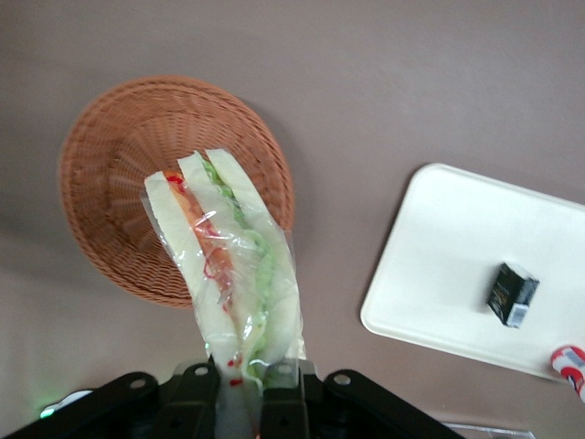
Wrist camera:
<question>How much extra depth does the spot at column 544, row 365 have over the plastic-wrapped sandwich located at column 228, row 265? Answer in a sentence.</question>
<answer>The extra depth of the spot at column 544, row 365 over the plastic-wrapped sandwich located at column 228, row 265 is 432 millimeters.</answer>
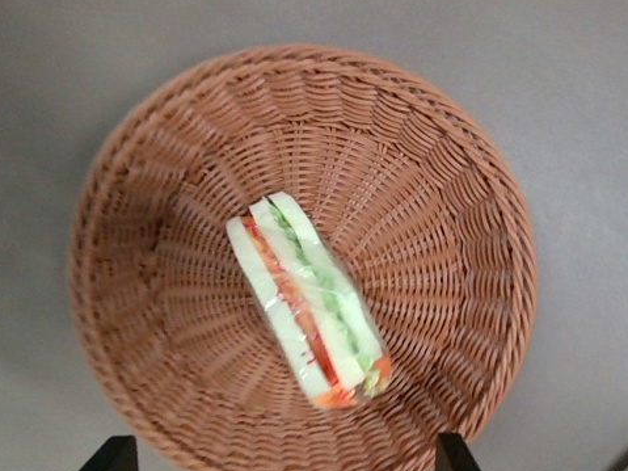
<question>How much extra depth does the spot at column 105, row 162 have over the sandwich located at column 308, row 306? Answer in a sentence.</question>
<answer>The extra depth of the spot at column 105, row 162 over the sandwich located at column 308, row 306 is 45 millimeters.</answer>
